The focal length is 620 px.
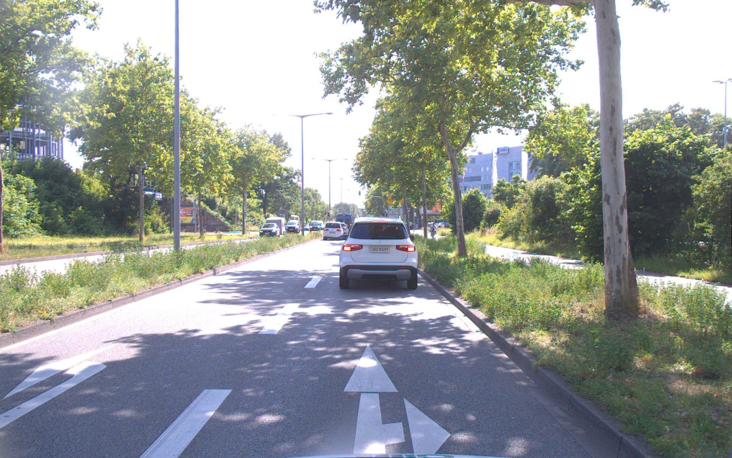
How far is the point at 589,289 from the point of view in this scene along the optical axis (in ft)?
37.2

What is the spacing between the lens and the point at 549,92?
79.7 feet

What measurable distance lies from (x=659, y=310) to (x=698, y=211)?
13.4 m

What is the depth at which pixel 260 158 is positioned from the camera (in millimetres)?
67710

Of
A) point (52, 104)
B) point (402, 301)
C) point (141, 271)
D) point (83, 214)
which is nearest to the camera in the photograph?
point (402, 301)

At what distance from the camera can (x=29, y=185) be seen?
49321 millimetres

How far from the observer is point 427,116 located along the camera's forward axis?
2376 centimetres

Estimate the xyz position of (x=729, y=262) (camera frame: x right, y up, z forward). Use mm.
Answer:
(10515, -1051, 18116)

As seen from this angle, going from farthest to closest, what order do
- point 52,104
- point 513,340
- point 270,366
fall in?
point 52,104 > point 513,340 > point 270,366

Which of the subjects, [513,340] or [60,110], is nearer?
[513,340]

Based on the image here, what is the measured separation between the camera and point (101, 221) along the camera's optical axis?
192 ft

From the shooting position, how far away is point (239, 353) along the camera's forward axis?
23.6 ft

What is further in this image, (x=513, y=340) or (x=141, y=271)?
(x=141, y=271)

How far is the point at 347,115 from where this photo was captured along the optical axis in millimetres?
24681

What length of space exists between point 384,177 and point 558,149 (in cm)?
4586

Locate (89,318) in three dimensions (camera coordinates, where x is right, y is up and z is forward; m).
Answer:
(-4.41, -1.39, 9.62)

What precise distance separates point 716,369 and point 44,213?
53.9m

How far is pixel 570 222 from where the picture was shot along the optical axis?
31.3m

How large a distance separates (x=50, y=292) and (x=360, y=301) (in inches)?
213

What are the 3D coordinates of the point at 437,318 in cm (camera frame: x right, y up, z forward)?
(105, -142, 990)

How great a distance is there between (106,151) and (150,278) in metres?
28.6

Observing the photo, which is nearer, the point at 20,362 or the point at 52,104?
the point at 20,362

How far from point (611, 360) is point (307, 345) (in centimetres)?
378
